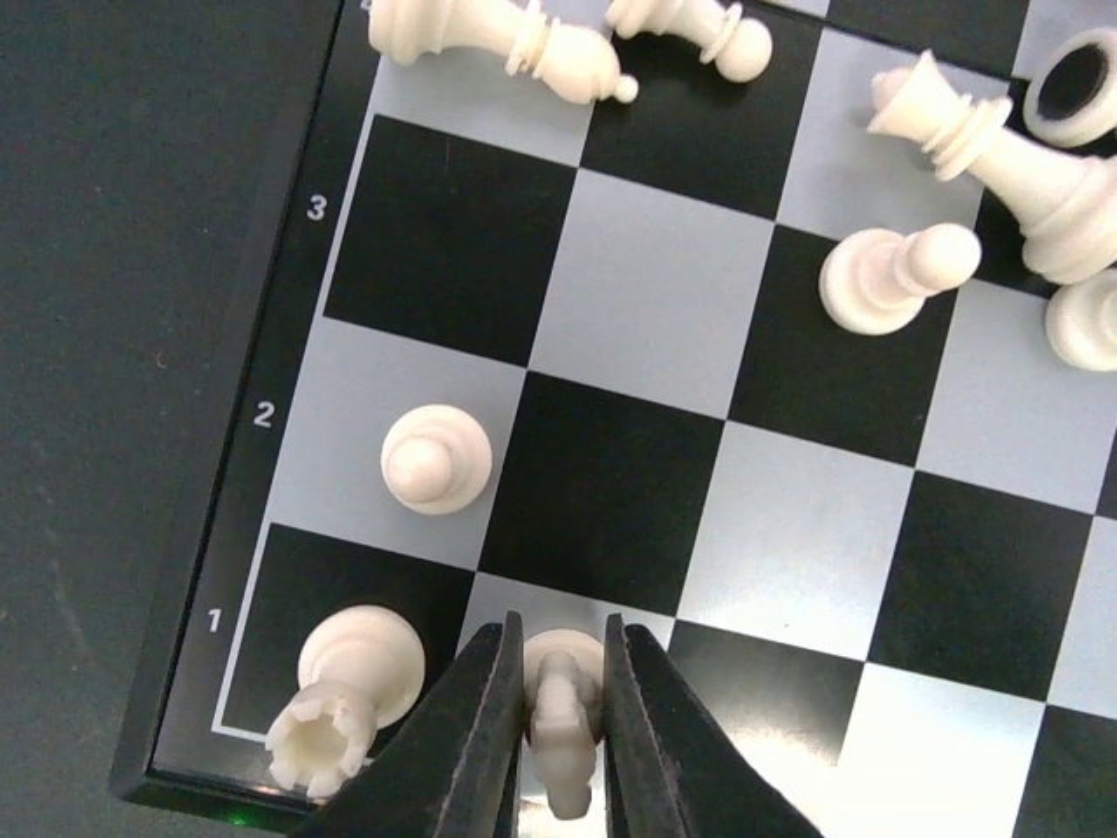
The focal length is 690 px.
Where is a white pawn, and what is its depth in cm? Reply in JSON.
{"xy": [878, 278], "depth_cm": 9.7}
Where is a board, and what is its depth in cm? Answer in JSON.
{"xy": [859, 531], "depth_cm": 10.7}
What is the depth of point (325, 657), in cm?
9.4
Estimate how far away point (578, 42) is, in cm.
9.5
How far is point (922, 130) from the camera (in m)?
0.097
